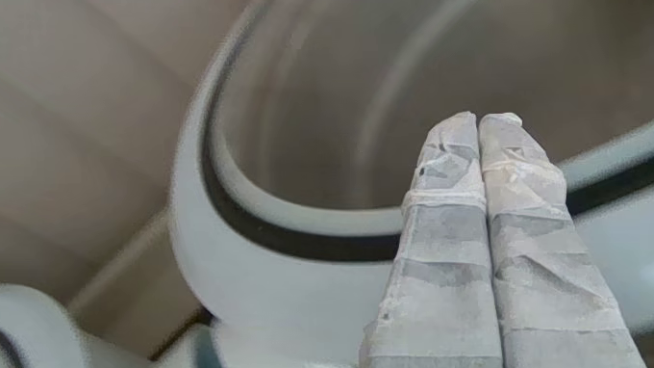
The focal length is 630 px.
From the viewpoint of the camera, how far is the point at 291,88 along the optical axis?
0.336 m

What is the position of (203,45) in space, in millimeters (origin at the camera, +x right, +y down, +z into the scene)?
(-85, -97, 460)

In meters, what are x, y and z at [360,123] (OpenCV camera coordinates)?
(0.020, -0.035, 0.371)

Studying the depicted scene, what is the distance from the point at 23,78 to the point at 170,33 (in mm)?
93

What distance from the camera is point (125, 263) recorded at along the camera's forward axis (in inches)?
19.21

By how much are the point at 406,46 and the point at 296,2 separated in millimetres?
74

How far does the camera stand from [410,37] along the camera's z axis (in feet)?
1.259

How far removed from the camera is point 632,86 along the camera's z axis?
0.303 m

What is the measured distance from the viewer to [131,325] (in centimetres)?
48.1

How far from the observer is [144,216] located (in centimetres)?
50.2

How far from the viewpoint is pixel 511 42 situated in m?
0.361

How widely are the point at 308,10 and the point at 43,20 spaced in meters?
0.173

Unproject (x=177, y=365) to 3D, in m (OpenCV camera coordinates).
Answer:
(-0.062, 0.077, 0.280)

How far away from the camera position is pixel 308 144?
0.330m

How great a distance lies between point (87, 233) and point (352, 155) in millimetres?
238

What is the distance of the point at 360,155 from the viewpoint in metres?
0.362
